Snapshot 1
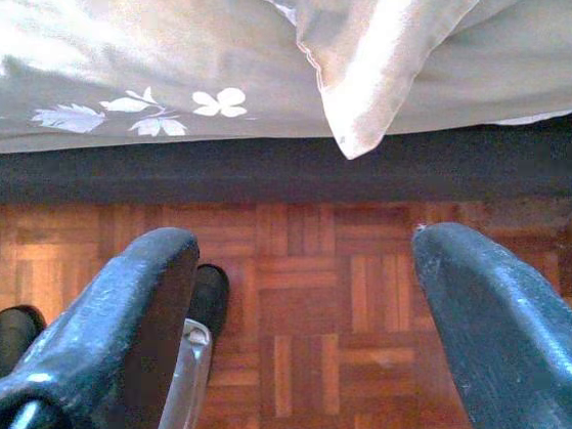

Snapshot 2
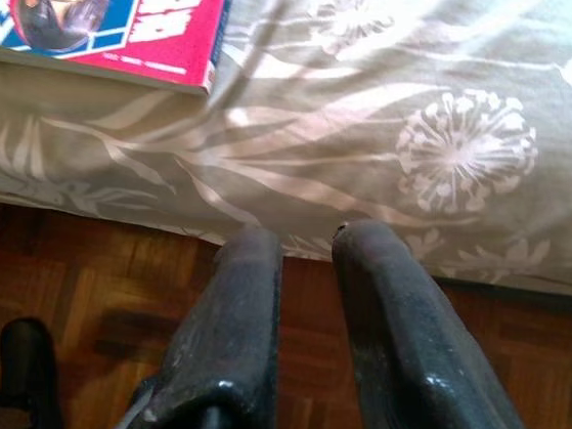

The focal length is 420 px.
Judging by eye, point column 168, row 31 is 21.3 centimeters from the camera.
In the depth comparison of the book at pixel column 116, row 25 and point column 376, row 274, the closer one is point column 376, row 274.
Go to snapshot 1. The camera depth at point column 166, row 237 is 8.7 centimeters.
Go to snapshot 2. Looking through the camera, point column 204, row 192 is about 26.7 centimeters away.
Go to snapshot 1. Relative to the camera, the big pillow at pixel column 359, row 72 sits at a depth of 19.7 centimeters.
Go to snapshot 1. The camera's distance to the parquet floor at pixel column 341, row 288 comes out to 71.0 centimeters.
